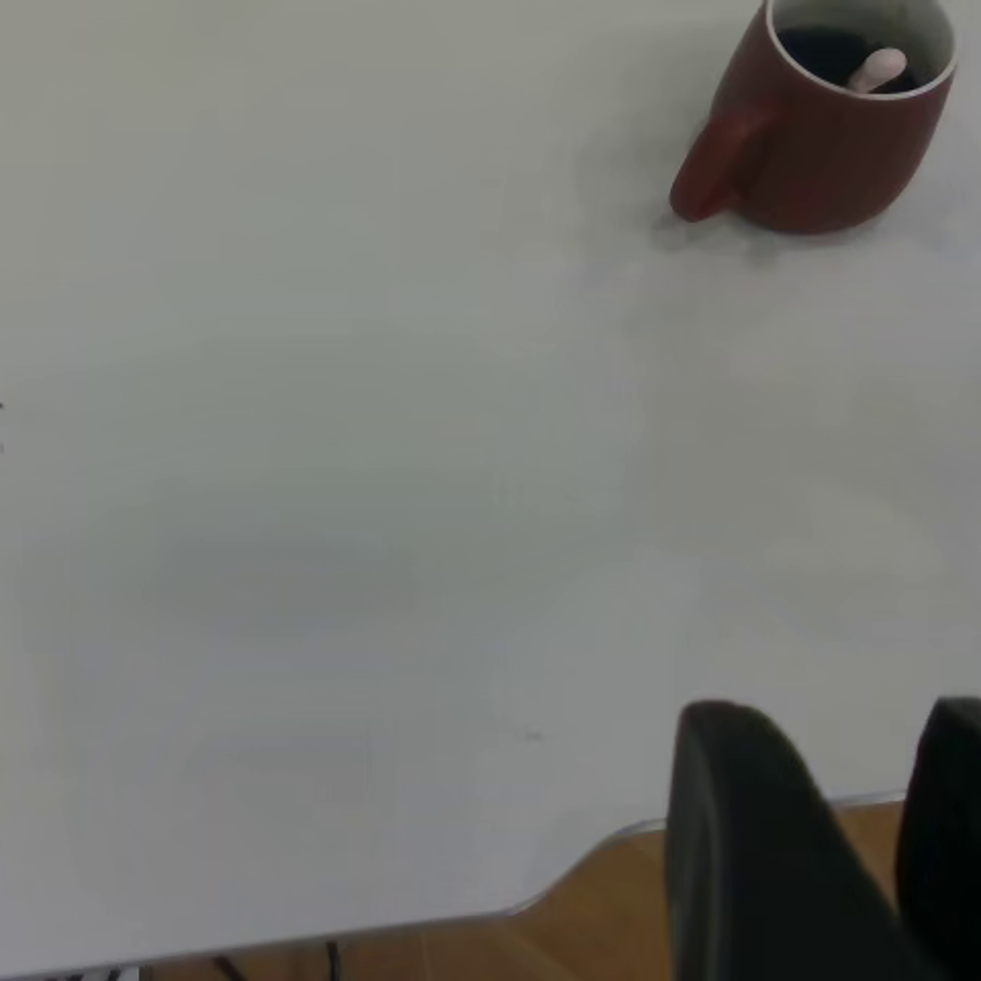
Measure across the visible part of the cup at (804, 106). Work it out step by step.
True size ≈ 8.8 cm
Edges: (725, 70), (920, 160)
Apparent size = √((920 - 725)² + (160 - 70)²) = 215 px
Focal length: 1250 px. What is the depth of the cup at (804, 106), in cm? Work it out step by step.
Depth = focal length × true size / apparent size = 1250 × 8.8 / 215 = 51.2 cm
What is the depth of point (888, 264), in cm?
56.0
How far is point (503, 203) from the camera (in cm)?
57.8
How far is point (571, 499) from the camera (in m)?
0.510
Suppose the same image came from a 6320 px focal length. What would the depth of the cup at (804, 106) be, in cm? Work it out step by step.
Depth = focal length × true size / apparent size = 6320 × 8.8 / 215 = 258.7 cm
